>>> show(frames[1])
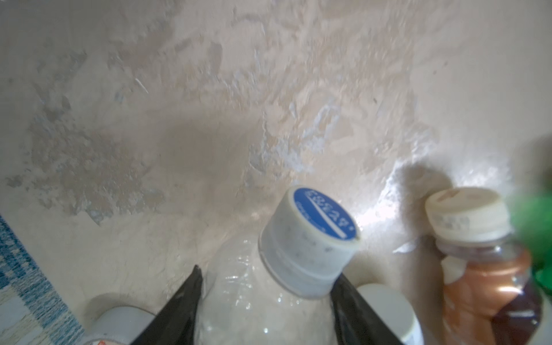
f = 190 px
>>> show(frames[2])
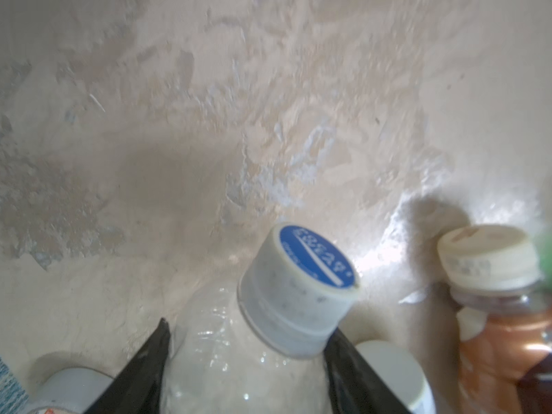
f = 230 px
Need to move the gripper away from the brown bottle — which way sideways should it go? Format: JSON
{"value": "left"}
